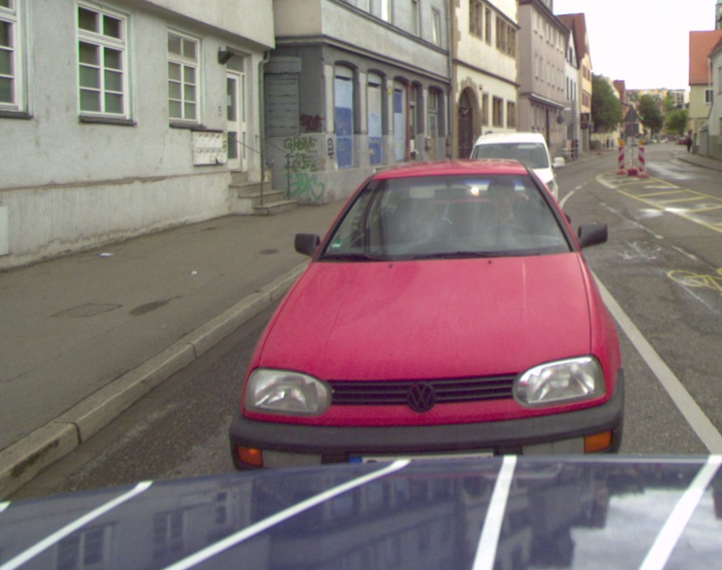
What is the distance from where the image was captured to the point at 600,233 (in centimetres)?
870

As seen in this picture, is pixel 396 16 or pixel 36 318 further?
pixel 396 16

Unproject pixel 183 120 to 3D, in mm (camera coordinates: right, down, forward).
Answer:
(-3094, -3034, 11731)

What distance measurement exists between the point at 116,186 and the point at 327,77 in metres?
6.14

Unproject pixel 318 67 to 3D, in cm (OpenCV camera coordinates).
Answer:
(-98, -503, 1412)

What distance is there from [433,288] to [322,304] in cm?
57

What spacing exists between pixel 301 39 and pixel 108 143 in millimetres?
5955

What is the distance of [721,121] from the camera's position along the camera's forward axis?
2348 cm

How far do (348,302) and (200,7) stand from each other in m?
9.75

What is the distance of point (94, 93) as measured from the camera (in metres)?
9.50

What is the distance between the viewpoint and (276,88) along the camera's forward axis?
48.3 ft

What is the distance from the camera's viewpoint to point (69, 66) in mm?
9184

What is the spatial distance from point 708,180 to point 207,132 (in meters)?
13.3

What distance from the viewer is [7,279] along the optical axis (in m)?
8.25

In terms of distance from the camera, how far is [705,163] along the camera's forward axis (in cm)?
2098

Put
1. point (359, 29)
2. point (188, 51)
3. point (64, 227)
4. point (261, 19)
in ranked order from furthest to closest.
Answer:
point (359, 29), point (261, 19), point (188, 51), point (64, 227)

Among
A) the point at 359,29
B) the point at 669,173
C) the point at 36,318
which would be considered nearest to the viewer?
the point at 36,318

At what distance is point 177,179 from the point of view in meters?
11.5

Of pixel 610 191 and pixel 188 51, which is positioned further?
pixel 610 191

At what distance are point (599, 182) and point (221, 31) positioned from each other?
10.8 meters

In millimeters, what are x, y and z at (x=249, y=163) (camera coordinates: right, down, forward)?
(-2304, -2683, 13955)

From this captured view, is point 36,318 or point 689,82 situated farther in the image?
point 689,82

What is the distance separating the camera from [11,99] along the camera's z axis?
8.14m
